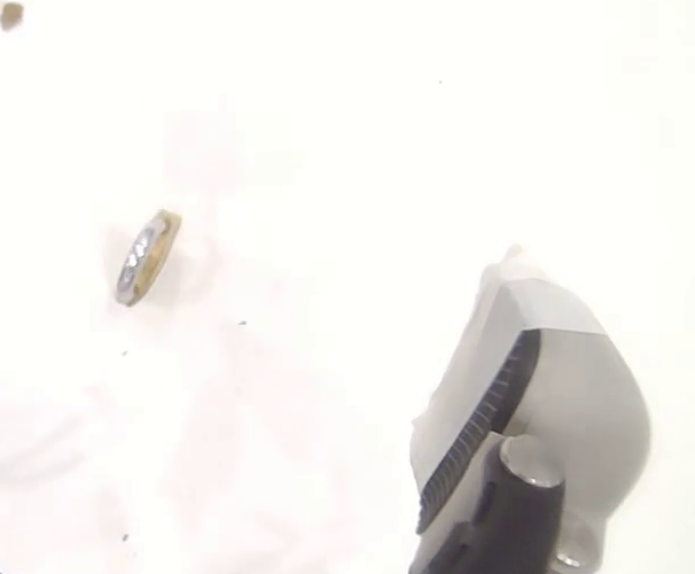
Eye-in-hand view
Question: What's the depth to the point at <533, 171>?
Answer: 0.290 m.

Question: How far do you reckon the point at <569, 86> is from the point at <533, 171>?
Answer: 0.043 m.

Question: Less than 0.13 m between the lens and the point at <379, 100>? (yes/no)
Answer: No.

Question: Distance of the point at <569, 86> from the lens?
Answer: 0.289 m.

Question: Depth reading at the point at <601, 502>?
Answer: 0.084 m.

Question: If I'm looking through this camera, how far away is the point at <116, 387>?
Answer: 0.258 m.

